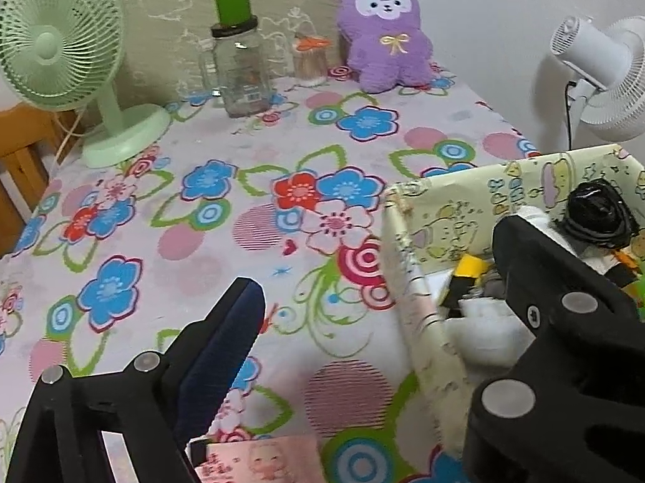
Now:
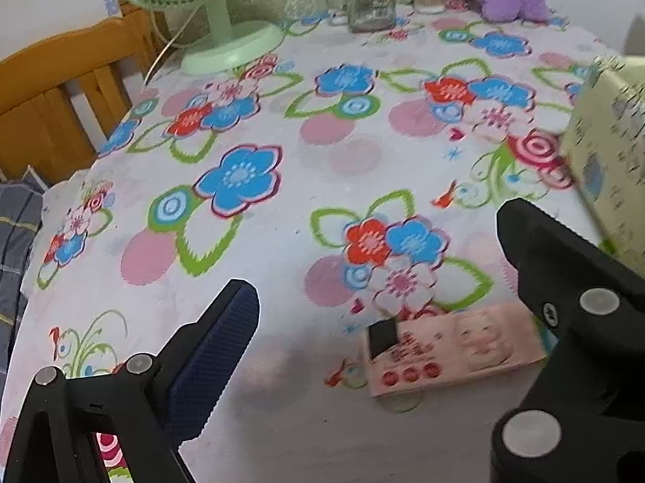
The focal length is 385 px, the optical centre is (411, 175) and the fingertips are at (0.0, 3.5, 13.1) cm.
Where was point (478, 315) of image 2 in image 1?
[269, 445]
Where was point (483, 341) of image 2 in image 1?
[270, 468]
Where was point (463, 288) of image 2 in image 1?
[266, 416]
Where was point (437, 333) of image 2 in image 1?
[235, 457]
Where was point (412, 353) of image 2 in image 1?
[216, 471]
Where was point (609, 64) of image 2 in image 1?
[404, 192]
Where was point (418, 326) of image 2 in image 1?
[222, 449]
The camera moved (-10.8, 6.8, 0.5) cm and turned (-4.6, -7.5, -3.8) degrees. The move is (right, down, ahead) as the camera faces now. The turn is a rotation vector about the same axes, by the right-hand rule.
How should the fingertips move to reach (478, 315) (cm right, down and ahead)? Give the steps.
Same point in image 1: (269, 445)
Lens distortion: too large to triangulate
Depth by eye ≈ 19.7 cm
Right of the camera ≈ 3.6 cm
Down from the camera ≈ 7.6 cm
Offset = (right, down, depth) − fingertips = (3.6, 7.6, 19.7) − (0.0, 3.5, 13.1) = (3.6, 4.1, 6.6) cm
Between the fingers? no
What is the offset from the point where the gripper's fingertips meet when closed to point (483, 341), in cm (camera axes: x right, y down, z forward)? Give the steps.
Same point in image 1: (270, 468)
Lens distortion: too large to triangulate
Depth by eye ≈ 18.5 cm
Right of the camera ≈ 3.7 cm
Down from the camera ≈ 8.6 cm
Offset = (right, down, depth) − fingertips = (3.7, 8.6, 18.5) − (0.0, 3.5, 13.1) = (3.7, 5.1, 5.4) cm
Between the fingers? no
